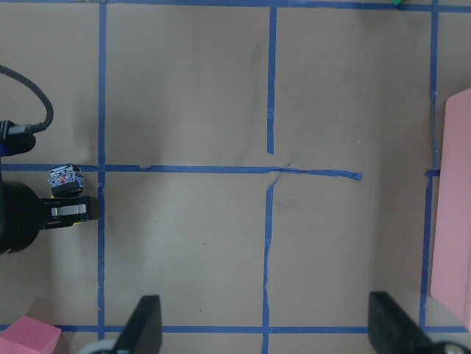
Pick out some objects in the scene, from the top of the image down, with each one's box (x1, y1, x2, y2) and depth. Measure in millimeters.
- pink foam block: [431, 89, 471, 330], 457 mm
- pink foam block: [0, 316, 61, 354], 460 mm

